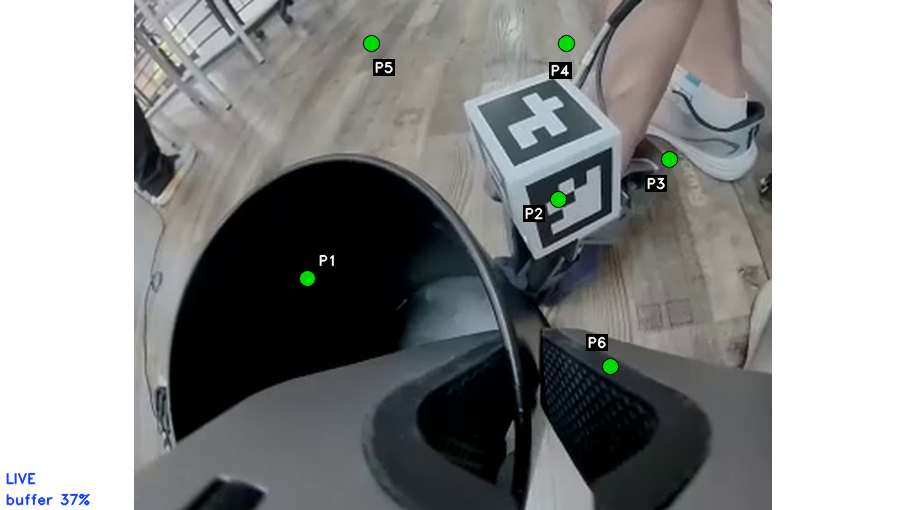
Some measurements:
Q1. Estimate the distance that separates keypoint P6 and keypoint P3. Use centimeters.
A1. 20.8cm

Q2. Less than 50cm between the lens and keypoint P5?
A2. No

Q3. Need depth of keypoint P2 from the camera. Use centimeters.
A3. 12.5cm

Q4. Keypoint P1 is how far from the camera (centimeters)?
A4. 20.5cm

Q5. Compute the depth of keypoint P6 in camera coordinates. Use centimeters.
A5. 5.7cm

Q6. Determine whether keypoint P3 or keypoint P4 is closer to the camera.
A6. Keypoint P3

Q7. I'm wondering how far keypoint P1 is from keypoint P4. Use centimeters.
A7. 64.1cm

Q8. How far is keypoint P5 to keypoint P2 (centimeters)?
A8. 93.7cm

